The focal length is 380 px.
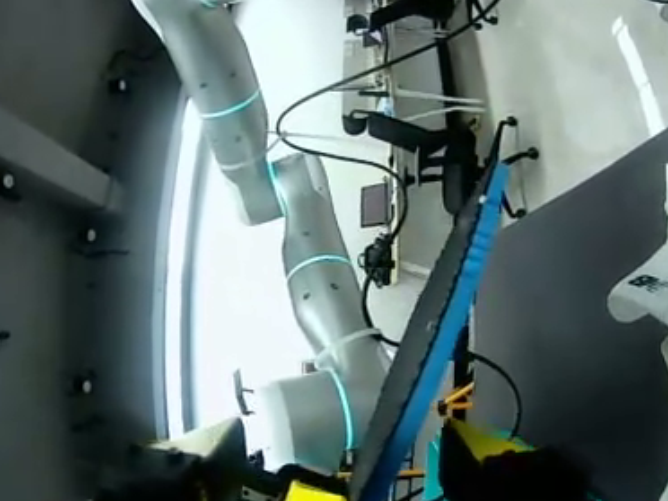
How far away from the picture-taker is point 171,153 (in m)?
3.029

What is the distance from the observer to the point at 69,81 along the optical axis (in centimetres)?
238.3

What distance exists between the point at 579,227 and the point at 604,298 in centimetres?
11.1

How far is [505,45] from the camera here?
2.150 m

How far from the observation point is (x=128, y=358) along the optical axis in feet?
9.671

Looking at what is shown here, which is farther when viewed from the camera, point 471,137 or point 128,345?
point 128,345

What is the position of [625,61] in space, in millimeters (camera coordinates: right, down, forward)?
(1130, -784, 1017)

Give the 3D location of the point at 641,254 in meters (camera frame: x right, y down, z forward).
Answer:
(0.325, -0.006, 0.303)

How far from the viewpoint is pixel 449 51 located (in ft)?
11.220

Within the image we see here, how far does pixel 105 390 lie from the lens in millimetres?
2824

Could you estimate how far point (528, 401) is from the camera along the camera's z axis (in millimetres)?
541

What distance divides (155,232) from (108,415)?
1.745 metres

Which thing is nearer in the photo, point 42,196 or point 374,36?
point 42,196

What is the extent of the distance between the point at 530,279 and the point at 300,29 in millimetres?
3740

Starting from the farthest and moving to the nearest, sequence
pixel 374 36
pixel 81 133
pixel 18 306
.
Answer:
pixel 374 36 > pixel 81 133 > pixel 18 306

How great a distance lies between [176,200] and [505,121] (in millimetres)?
2599

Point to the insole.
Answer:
[444,288]

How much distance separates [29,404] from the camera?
196.6 cm
